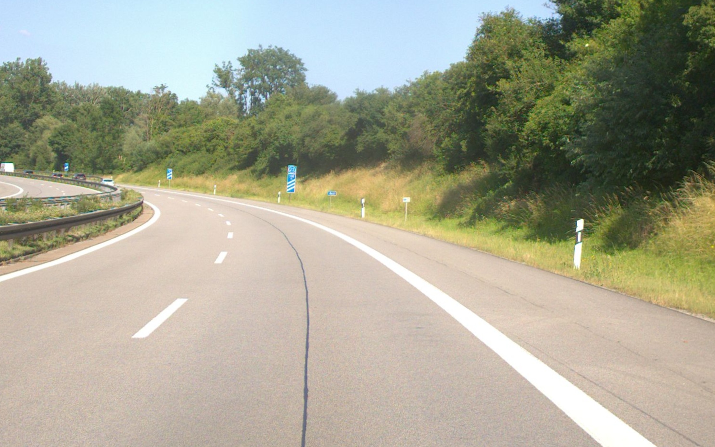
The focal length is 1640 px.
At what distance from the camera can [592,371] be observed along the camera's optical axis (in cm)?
1381

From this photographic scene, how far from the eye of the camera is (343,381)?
43.4ft

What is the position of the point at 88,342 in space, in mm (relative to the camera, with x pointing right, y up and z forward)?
(-2706, -1190, 16513)

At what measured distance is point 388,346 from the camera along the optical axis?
1599 cm

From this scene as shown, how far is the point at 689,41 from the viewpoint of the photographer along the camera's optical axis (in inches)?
1654

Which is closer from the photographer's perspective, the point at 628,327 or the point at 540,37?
the point at 628,327

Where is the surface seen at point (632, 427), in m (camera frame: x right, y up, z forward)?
(1.77, -1.30, 10.56)

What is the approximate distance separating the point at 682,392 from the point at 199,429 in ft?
12.8

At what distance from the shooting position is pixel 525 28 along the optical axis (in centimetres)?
6849

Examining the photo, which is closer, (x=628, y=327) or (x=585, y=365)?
(x=585, y=365)

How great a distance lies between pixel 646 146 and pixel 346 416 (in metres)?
35.4

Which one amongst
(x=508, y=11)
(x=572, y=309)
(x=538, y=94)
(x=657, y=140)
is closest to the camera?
(x=572, y=309)

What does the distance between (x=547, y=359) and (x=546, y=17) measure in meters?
55.4

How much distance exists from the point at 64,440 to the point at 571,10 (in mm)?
58735

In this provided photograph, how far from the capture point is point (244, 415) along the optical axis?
36.4 ft

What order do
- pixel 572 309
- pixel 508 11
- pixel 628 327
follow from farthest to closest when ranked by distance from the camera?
pixel 508 11 → pixel 572 309 → pixel 628 327

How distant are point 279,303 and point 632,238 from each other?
23.8m

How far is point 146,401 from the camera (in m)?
11.9

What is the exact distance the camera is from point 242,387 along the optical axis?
41.5ft

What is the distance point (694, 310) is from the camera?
20.8 metres

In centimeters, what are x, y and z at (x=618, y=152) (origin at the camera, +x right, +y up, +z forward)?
(731, 199, 4593)

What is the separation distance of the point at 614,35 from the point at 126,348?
153ft

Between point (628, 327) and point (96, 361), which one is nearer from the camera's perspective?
point (96, 361)
